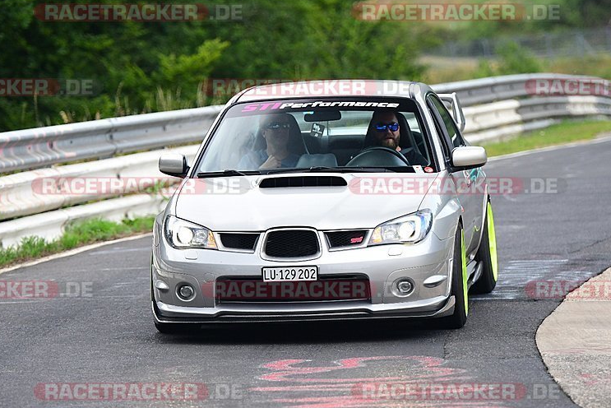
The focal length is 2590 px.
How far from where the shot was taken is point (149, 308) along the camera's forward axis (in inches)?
717

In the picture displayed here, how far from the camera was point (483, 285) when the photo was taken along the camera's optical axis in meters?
18.8

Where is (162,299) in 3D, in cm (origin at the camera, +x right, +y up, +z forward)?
(-87, -58, 1566)

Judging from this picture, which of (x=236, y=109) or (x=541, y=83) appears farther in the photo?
(x=541, y=83)

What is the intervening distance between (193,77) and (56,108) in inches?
503

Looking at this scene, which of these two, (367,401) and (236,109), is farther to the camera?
(236,109)

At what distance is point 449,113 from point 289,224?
5055 mm

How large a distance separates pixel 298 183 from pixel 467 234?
4.66 feet

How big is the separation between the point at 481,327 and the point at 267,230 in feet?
5.69

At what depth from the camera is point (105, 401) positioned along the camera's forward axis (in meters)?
12.4

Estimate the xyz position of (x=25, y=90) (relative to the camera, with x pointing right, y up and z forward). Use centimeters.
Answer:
(-622, 254, 5757)

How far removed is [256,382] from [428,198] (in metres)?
2.86

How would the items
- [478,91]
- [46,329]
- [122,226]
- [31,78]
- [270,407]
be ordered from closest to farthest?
[270,407] < [46,329] < [122,226] < [478,91] < [31,78]

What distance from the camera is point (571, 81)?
189ft

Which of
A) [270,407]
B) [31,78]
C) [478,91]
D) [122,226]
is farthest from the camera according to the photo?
[31,78]

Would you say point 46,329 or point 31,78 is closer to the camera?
point 46,329

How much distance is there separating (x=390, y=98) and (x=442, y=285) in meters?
2.91

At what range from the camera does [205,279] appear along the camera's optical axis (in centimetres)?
1516

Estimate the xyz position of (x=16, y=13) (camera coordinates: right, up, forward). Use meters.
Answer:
(-5.87, 3.87, 52.57)

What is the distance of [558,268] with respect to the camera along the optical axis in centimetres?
2070

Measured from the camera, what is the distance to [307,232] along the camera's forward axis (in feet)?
49.2

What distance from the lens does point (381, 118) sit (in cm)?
1758

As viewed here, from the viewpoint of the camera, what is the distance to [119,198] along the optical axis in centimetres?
2802
